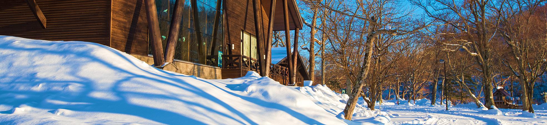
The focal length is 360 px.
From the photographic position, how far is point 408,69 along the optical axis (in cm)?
4003

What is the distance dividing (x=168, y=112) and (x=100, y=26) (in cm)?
690

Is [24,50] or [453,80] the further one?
[453,80]

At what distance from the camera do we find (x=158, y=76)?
308 inches

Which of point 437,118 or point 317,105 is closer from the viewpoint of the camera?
point 317,105

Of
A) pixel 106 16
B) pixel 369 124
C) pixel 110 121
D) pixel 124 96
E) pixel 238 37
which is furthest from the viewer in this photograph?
pixel 238 37

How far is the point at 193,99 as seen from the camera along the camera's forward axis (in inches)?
265

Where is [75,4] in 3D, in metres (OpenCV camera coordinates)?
(-6.38, -1.85, 11.65)

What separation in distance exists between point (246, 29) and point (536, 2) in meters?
15.9

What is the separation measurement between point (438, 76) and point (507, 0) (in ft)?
72.4

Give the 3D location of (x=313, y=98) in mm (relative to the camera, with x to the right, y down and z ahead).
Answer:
(1473, 1315, 13273)

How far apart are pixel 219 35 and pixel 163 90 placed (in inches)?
430

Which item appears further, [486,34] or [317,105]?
[486,34]

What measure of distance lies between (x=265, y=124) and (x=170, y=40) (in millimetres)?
5530

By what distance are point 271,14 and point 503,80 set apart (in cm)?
3888

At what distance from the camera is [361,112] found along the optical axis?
1254 centimetres

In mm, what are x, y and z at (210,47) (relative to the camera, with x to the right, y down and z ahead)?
(-2940, -717, 16984)

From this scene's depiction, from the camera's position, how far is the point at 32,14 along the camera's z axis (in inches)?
462

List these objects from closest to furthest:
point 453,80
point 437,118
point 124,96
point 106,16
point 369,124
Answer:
point 124,96, point 369,124, point 106,16, point 437,118, point 453,80

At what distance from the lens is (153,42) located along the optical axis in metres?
10.6

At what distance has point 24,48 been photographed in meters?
7.96

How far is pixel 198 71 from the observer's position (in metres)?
15.0

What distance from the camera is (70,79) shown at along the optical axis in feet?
22.3
